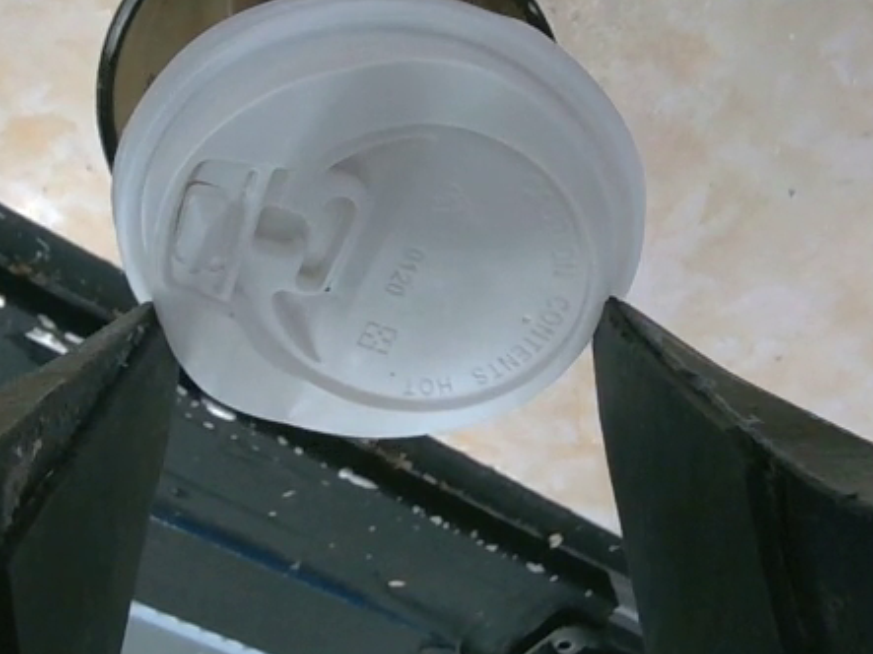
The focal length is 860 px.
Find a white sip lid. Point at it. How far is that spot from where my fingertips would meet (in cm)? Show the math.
Where the fingertips would meet: at (387, 322), depth ≈ 14.9 cm
White sip lid: at (377, 164), depth ≈ 13.0 cm
Forward = object depth - fingertip depth = 13.0 - 14.9 = -1.9 cm
Right of the fingertips ≈ -0.1 cm
Down from the fingertips ≈ -2.7 cm
Total distance = √(forward² + right² + down²) = √((-1.9)² + (-0.1)² + (-2.7)²) = 3.3 cm
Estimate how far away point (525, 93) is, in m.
0.128
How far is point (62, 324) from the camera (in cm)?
30.0
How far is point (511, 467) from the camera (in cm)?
34.1
